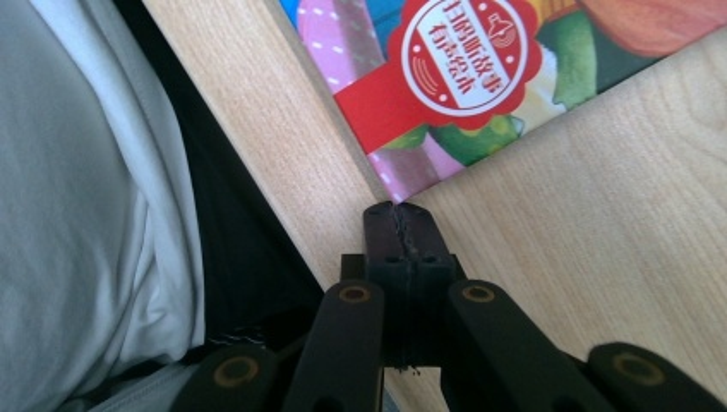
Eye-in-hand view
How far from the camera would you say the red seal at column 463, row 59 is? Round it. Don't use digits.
Nine centimetres
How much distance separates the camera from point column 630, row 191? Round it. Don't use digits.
Ten centimetres
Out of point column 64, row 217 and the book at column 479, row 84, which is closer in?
The book at column 479, row 84
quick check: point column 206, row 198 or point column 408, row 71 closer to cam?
Point column 408, row 71
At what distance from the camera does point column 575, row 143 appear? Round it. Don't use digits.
Ten centimetres
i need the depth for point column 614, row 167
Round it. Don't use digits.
Ten centimetres
